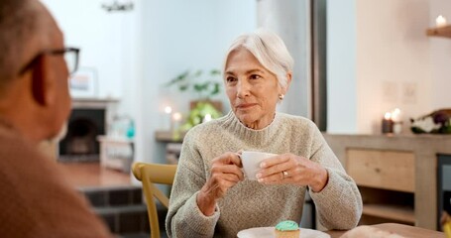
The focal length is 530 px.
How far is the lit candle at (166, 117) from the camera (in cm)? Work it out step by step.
Edges: (167, 105), (166, 130)
Actual size ≈ 24.5 cm
Size in the image = √((167 - 166)² + (130 - 105)²) = 25 px
Distance from the camera = focal length × actual size / size in the image = 530 × 24.5 / 25 = 519.4 cm
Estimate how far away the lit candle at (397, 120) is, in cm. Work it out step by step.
Edges: (396, 108), (398, 133)
Actual size ≈ 15.6 cm
Size in the image = √((398 - 396)² + (133 - 108)²) = 25 px
Distance from the camera = focal length × actual size / size in the image = 530 × 15.6 / 25 = 330.7 cm
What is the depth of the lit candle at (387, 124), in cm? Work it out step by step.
Edges: (388, 112), (387, 133)
Actual size ≈ 12.7 cm
Size in the image = √((388 - 387)² + (133 - 112)²) = 21 px
Distance from the camera = focal length × actual size / size in the image = 530 × 12.7 / 21 = 320.5 cm
